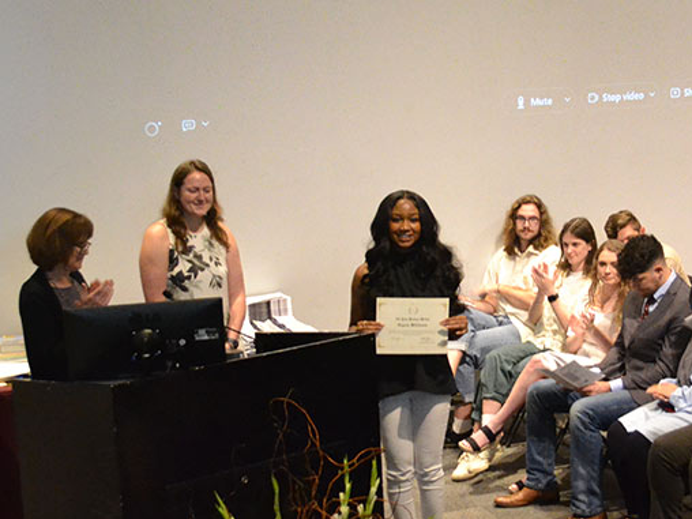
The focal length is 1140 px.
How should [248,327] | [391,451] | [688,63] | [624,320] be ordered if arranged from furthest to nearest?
1. [688,63]
2. [248,327]
3. [624,320]
4. [391,451]

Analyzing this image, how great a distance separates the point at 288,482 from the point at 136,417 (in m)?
0.54

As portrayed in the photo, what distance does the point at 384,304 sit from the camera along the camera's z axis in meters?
3.98

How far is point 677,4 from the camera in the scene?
6.90 metres

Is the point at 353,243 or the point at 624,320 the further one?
the point at 353,243

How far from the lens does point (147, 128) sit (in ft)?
19.4

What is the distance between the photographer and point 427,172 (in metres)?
6.47

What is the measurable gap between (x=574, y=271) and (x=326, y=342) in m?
2.80

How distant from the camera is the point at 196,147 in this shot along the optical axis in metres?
6.02

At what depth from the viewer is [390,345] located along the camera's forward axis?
3.96 m

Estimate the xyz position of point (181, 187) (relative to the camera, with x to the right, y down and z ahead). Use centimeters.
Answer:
(-68, -30, 487)

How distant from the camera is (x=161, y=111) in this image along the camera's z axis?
5.93 meters

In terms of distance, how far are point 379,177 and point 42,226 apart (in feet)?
7.80

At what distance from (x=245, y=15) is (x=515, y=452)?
2.69 m

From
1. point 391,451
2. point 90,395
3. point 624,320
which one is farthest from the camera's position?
point 624,320

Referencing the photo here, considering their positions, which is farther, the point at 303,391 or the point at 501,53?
the point at 501,53

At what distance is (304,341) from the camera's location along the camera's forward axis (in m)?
3.69

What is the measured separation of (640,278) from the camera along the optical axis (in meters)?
4.61

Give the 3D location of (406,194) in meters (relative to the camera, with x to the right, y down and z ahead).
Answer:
(0.22, -0.24, 4.10)

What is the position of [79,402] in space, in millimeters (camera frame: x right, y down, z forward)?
(-706, 383, 3130)

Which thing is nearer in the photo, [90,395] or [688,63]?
[90,395]

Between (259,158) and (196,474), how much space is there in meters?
3.18

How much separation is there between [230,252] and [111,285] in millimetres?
704
